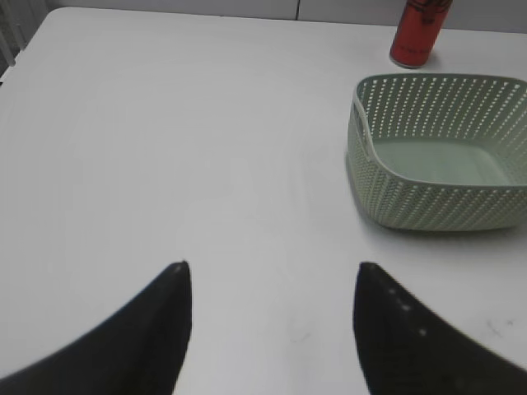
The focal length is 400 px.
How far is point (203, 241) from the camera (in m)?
0.390
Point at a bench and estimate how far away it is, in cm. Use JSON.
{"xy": [165, 123], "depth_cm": 49.9}
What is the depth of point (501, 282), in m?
0.374
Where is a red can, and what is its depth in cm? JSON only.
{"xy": [418, 31], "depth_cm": 55.6}
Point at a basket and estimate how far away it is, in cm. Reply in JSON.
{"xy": [436, 164], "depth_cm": 46.4}
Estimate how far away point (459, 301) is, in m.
0.360
